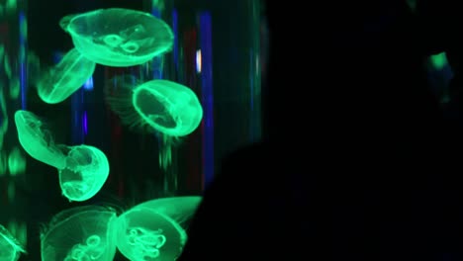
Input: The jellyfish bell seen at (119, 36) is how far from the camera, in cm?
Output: Estimated at 134.1 cm.
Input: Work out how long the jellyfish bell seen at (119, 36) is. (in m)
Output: Roughly 0.190 m at its longest.
